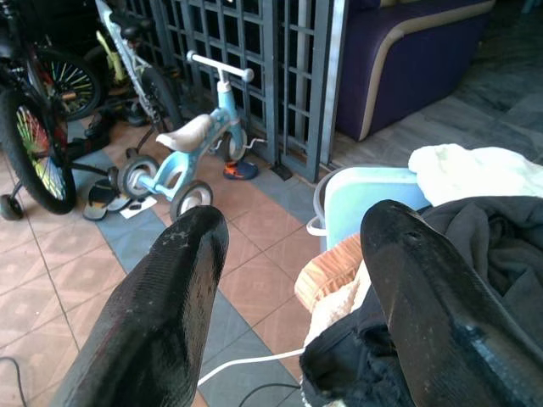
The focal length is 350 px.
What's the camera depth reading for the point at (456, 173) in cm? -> 33.1 cm
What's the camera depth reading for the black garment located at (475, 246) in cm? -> 21.2 cm
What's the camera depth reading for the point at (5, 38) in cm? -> 116.0 cm
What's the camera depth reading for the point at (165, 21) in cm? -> 162.6 cm
